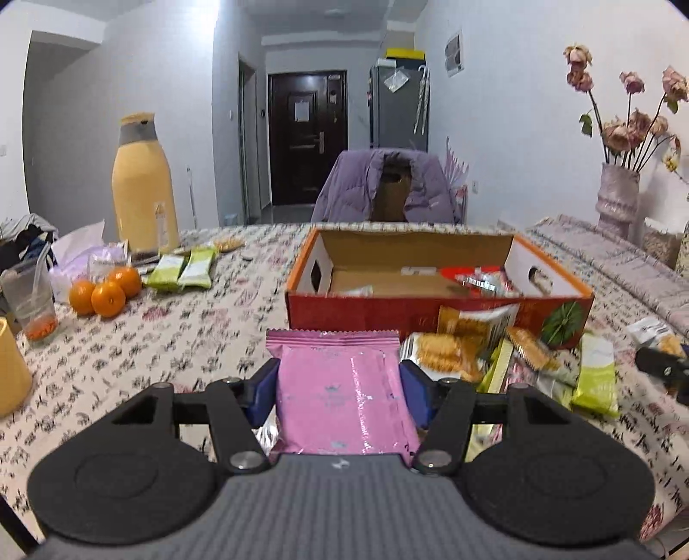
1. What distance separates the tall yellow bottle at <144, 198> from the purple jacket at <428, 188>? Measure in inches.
42.3 in
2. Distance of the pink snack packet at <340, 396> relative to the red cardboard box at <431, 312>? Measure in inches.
6.8 in
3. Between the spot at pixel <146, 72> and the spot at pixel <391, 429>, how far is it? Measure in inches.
131.8 in
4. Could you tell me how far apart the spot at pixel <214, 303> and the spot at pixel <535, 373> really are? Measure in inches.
15.3 in
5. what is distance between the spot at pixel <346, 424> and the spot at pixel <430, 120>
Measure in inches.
126.0 in
